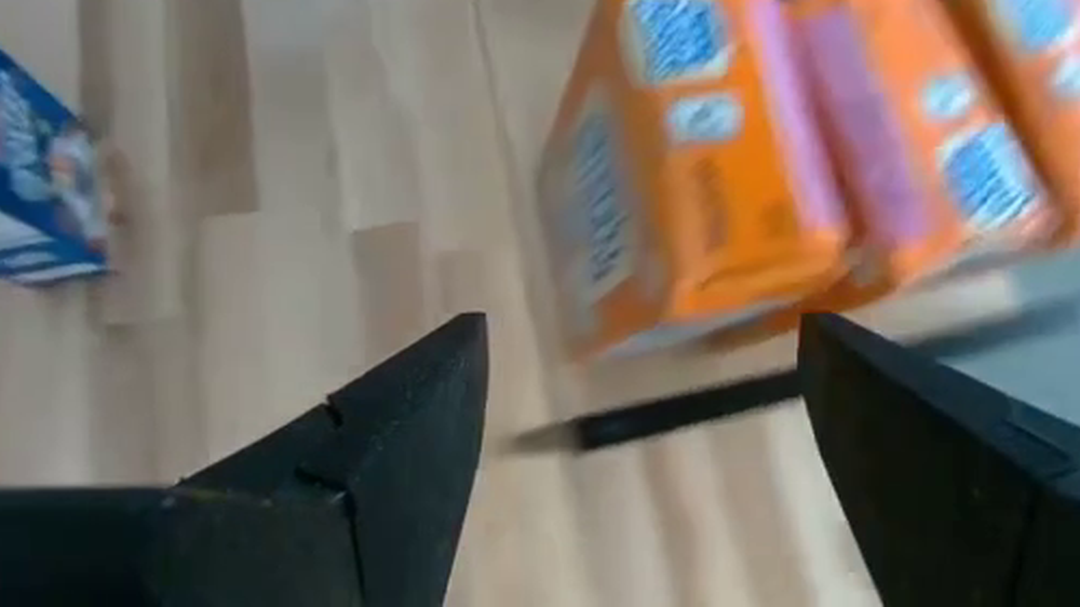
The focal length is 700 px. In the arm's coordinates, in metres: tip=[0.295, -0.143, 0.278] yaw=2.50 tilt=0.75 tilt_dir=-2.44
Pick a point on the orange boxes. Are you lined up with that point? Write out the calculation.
Orange boxes: pixel (692, 154)
Spot straight below the gripper: (499, 441)
Offset right in the image ≈ 0.014 m
Offset up in the image ≈ 0.041 m
Image right, in the arm's axes = (cos(yaw), sin(yaw)) = (cos(2.50), sin(2.50)) = (-0.801, 0.598)
Image up, in the arm's axes = (-sin(yaw), cos(yaw)) = (-0.598, -0.801)
Move = offset right × image right + offset up × image up = 0.014 × (-0.801, 0.598) + 0.041 × (-0.598, -0.801) = (-0.036, -0.024) m
New position = tip + move = (0.295, -0.143) + (-0.036, -0.024) = (0.259, -0.167) m
Distance to move = √((-0.036)² + (-0.024)²) = 0.043 m
Lined up (within 0.02 m)? 0.043 ≥ 0.02, so no
